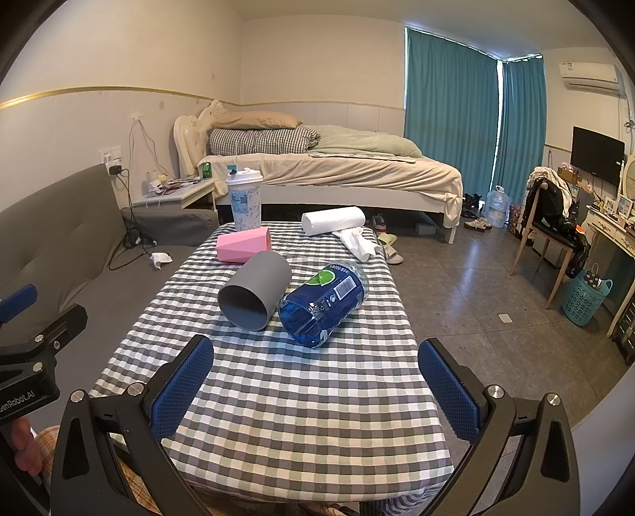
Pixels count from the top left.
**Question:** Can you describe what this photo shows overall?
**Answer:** A gripper reaches toward a cloth-covered table holding a lidded cup, a blue bottle lying on its side, a grey cylinder, a pink object and a white roll. Behind it is a bedroom with a bed, teal curtains and an air conditioner on the wall. A grey sofa is on the left, and a chair with clothes over it stands on the right.

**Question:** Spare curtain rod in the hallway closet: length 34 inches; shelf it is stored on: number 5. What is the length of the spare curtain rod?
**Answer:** 34 inches

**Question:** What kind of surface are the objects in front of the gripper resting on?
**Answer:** They are on a table covered with a black-and-white checked cloth.

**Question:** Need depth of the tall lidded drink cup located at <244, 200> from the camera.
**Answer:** 51 cm

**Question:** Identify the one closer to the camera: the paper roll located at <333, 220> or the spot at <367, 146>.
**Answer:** The paper roll located at <333, 220>

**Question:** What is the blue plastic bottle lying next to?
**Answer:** It is lying next to the hollow grey cylinder.

